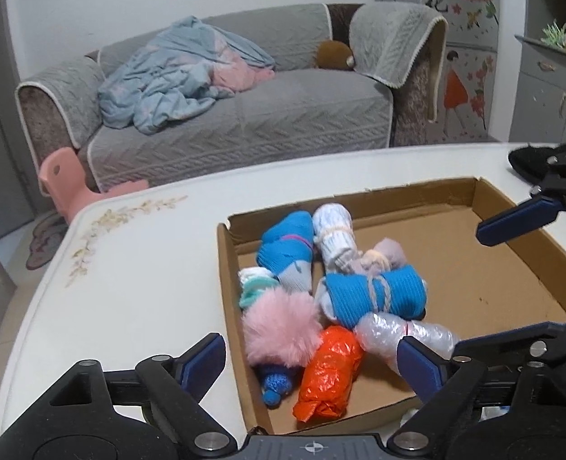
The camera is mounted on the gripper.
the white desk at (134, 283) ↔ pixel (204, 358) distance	0.283 metres.
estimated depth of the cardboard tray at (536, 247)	0.290 metres.
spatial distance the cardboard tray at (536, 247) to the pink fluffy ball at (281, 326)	0.285 metres.
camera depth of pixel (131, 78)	1.202 metres.
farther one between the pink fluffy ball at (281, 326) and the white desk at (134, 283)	The white desk.
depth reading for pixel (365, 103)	1.176 metres.
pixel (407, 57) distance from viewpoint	1.074 metres.
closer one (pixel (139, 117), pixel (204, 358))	Pixel (204, 358).
